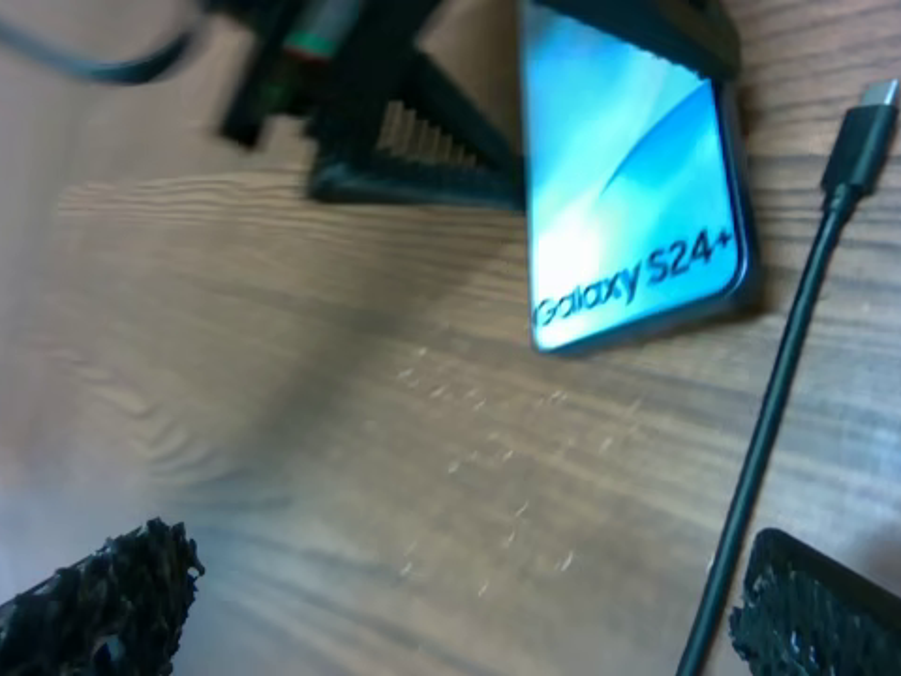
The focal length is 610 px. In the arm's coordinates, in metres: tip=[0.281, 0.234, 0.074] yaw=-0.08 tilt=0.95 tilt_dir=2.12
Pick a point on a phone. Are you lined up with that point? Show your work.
Phone: at (642, 243)
Going straight down, the gripper lands at: (683, 543)
Offset right in the image ≈ 0.005 m (as if seen from straight overhead; perspective puts the point's pixel left of the landing spot)
Offset up in the image ≈ 0.077 m
Image right, in the arm's axes = (cos(yaw), sin(yaw)) = (cos(-0.08), sin(-0.08)) = (0.997, -0.080)
Image up, in the arm's axes = (-sin(yaw), cos(yaw)) = (0.080, 0.997)
Move = offset right · image right + offset up · image up = 0.005 · (0.997, -0.080) + 0.077 · (0.080, 0.997) = (0.011, 0.076) m
New position = tip + move = (0.281, 0.234) + (0.011, 0.076) = (0.292, 0.310) m
Length of the move = √(0.011² + 0.076²) = 0.077 m
Lined up (within 0.02 m)? 0.077 ≥ 0.02, so no
